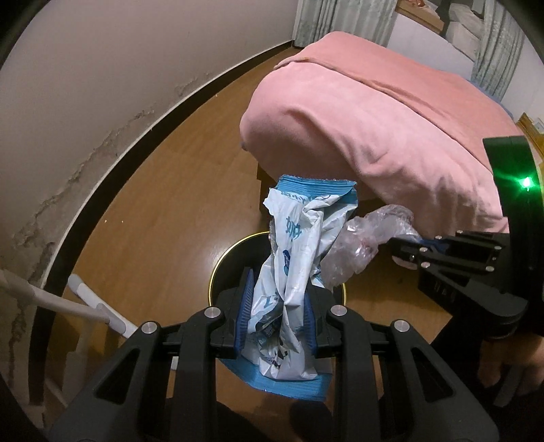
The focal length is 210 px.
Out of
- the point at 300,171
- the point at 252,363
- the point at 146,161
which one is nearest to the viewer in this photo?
the point at 252,363

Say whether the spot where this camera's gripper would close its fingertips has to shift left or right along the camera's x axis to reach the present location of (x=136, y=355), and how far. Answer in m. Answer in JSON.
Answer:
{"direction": "left", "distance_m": 0.047}

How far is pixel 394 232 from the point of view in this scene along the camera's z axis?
165mm

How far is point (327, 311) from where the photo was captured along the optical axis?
75 mm

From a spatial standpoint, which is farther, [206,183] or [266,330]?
[206,183]

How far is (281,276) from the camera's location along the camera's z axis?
0.374 feet

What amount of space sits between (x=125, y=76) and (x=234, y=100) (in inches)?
26.34

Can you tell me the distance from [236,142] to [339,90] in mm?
556

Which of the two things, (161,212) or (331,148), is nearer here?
(331,148)

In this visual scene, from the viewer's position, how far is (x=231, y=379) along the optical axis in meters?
0.414

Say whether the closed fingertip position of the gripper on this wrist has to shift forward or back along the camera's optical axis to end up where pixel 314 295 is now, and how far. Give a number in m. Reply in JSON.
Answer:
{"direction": "back", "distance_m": 0.040}

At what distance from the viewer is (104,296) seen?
45.1 centimetres

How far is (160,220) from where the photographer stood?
1.985 ft

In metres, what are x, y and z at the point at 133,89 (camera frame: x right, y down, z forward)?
(-0.494, -0.466, 0.506)

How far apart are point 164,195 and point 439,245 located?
743mm

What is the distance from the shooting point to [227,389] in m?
0.398

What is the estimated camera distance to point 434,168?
0.278 metres

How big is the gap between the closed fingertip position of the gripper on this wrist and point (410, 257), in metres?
0.108

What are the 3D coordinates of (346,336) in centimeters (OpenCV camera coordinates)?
(2.6, 4.0, 6.2)

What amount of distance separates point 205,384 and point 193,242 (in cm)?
58.4

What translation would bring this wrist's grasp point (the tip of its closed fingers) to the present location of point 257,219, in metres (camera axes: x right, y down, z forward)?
(-0.046, -0.039, 0.523)

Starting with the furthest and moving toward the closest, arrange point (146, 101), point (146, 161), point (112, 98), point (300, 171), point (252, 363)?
1. point (146, 161)
2. point (146, 101)
3. point (112, 98)
4. point (300, 171)
5. point (252, 363)

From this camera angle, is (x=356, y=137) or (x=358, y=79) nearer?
(x=356, y=137)

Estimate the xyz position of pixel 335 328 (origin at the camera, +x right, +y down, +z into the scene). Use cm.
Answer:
(2.4, 4.1, 7.0)

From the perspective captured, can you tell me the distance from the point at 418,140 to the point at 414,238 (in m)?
0.266

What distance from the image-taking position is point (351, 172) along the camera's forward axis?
30.6 centimetres

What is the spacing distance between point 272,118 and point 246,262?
282 millimetres
